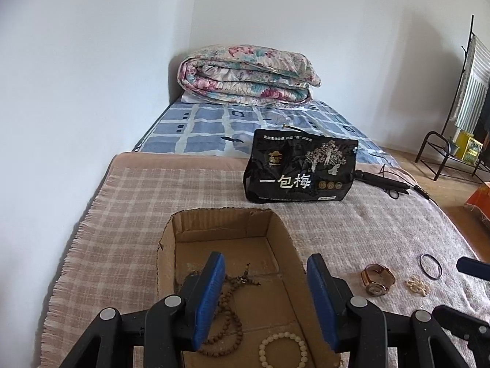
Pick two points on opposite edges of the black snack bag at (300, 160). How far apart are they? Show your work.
Real size ≈ 14.7 cm
Opposite edges: (300, 130), (300, 201)
Size in the image = 201 - 130 = 71 px
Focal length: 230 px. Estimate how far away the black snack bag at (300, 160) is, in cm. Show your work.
Distance = focal length × real size / size in the image = 230 × 14.7 / 71 = 47.6 cm
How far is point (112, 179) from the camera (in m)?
0.432
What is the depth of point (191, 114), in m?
0.903
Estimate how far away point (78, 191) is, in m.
0.331
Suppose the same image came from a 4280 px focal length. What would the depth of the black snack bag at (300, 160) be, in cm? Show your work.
Distance = focal length × real size / size in the image = 4280 × 14.7 / 71 = 886.1 cm
